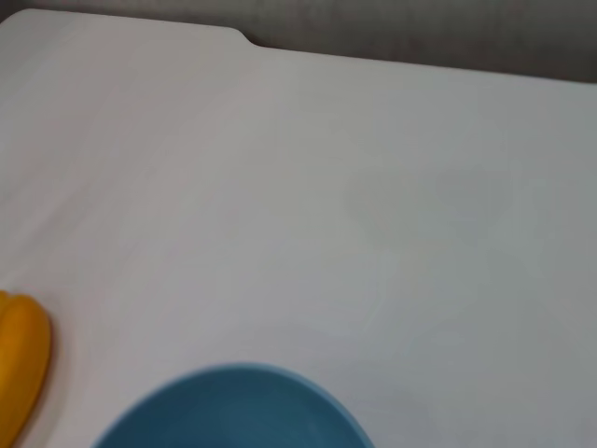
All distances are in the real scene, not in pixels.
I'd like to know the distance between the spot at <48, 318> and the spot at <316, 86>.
Approximately 10.0 inches
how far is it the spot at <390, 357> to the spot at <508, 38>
Approximately 9.8 inches
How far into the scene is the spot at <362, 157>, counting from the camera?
Approximately 15.4 inches
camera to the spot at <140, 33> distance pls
Approximately 21.5 inches
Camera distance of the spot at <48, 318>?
Approximately 14.5 inches
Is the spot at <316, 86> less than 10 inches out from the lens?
No
